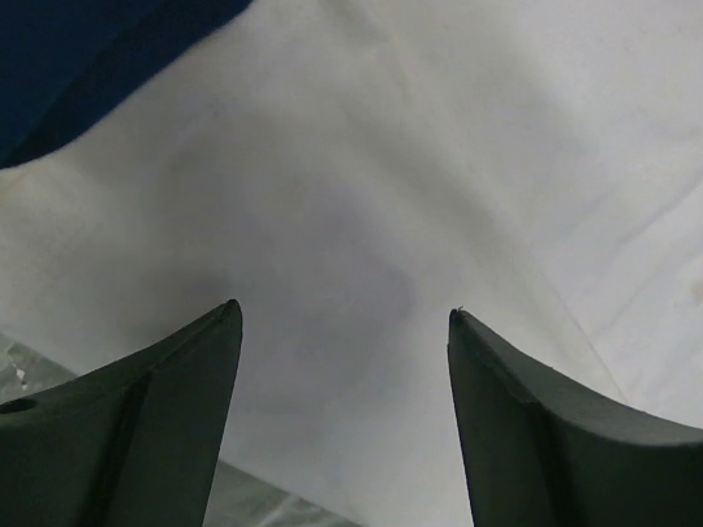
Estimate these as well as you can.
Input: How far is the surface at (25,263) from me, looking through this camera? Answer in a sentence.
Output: The surface at (25,263) appears at a camera distance of 14.2 cm.
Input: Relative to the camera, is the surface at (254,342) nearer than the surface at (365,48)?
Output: No
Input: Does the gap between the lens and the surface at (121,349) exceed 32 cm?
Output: No
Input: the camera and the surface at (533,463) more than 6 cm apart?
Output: Yes
